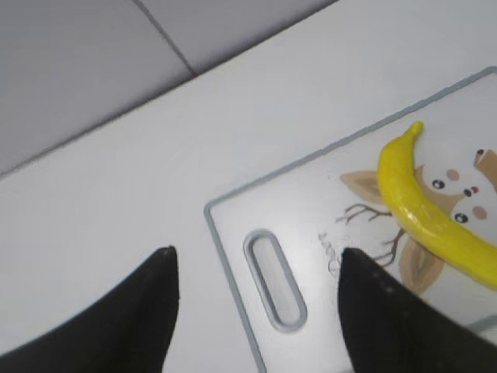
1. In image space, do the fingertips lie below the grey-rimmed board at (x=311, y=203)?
Yes.
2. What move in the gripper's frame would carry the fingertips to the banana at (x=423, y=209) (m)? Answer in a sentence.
Move 0.154 m right, 0.080 m down and 0.217 m forward.
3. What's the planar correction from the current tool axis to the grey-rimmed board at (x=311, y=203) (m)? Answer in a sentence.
It's 0.062 m right and 0.101 m down.
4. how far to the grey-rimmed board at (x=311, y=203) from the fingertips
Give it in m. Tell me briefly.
Close to 0.299 m.
